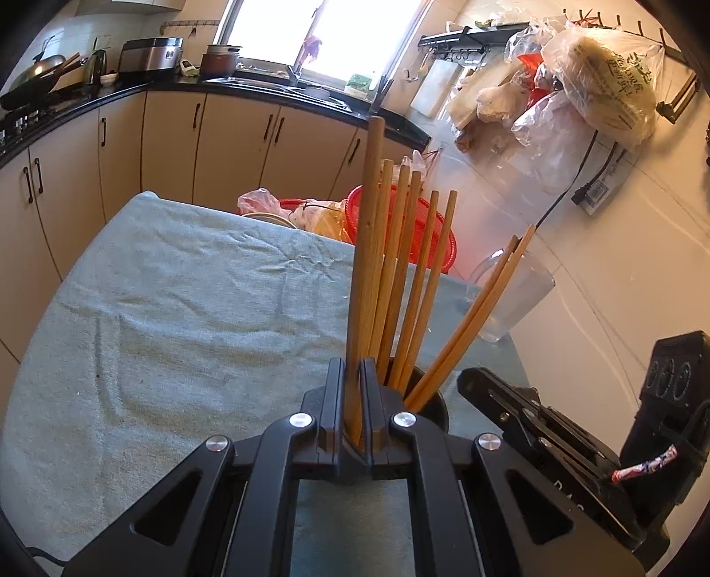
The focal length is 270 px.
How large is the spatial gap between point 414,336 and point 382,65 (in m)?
1.803

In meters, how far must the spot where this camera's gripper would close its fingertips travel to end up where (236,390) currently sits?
0.145

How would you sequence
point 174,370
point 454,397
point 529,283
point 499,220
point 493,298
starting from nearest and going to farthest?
point 493,298 → point 174,370 → point 454,397 → point 529,283 → point 499,220

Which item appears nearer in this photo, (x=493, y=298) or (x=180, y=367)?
(x=493, y=298)

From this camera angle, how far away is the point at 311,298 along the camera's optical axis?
0.328 m

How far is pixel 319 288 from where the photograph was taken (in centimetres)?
34.5

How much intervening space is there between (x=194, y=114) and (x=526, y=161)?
4.366 feet

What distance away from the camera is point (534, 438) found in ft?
0.294

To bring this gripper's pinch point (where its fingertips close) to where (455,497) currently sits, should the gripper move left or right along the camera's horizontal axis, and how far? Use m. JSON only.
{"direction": "right", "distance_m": 0.024}

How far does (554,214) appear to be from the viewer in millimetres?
486

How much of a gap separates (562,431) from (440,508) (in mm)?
137

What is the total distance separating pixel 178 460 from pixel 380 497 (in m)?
0.177

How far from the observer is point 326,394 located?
9.3cm

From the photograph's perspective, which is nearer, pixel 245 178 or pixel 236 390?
pixel 236 390

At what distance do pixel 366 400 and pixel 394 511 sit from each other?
7.64 inches

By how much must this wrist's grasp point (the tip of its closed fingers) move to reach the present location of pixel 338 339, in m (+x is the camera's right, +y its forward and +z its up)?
(-0.016, 0.173, -0.015)

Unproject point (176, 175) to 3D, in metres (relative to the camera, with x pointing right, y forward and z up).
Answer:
(-0.919, 1.097, 0.627)

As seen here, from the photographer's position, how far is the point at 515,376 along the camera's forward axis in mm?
386

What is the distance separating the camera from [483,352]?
39.4 centimetres

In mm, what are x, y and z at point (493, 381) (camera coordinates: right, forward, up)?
(79, 134, -48)

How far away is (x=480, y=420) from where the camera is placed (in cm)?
29.9

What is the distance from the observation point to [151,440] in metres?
0.152

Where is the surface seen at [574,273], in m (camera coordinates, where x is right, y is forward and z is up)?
(0.462, 0.428, 0.047)

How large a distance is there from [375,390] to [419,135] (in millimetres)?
1440

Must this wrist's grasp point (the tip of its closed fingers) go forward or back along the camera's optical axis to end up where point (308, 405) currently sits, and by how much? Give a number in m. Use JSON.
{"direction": "back", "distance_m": 0.041}

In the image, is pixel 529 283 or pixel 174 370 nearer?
pixel 174 370

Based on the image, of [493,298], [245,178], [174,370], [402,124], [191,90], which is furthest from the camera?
[402,124]
